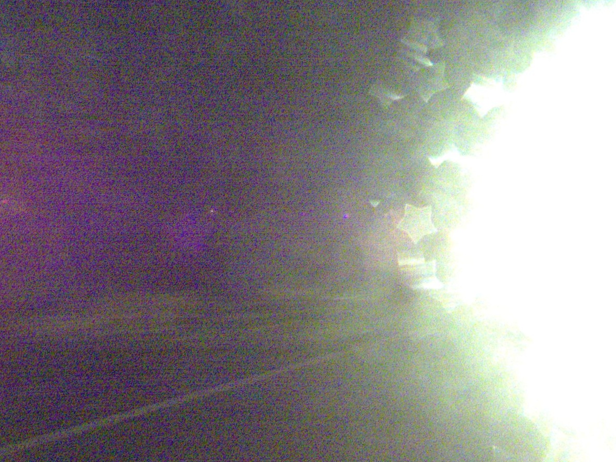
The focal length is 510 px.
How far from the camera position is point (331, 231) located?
1360cm

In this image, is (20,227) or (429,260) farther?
(429,260)

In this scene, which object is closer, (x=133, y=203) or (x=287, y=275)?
(x=133, y=203)

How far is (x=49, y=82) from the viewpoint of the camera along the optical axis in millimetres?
9002

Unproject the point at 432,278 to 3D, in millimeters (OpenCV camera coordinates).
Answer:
(2699, 980, 11609)

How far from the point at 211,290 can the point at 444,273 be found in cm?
585

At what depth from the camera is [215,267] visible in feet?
32.1

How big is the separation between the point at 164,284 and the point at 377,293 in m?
3.91

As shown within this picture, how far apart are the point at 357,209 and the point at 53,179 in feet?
33.0

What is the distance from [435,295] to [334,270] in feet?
7.30

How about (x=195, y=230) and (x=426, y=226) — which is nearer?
(x=195, y=230)

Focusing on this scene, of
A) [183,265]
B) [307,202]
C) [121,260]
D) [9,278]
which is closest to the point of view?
[9,278]

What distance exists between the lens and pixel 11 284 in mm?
6879

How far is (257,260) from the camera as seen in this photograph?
10.3m

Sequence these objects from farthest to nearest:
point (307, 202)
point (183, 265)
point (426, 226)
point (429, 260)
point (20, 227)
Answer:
point (426, 226), point (307, 202), point (429, 260), point (183, 265), point (20, 227)

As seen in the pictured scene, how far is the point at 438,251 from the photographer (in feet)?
49.4

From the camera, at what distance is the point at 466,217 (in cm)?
2069

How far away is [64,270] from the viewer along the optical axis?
7.79m

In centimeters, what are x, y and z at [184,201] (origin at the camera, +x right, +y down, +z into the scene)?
(-288, -66, 1173)

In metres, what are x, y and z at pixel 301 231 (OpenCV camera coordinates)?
(-0.17, 0.01, 12.63)

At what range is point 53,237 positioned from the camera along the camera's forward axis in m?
8.55

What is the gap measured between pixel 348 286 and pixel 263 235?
7.65 ft

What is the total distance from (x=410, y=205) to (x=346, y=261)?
8.02 metres
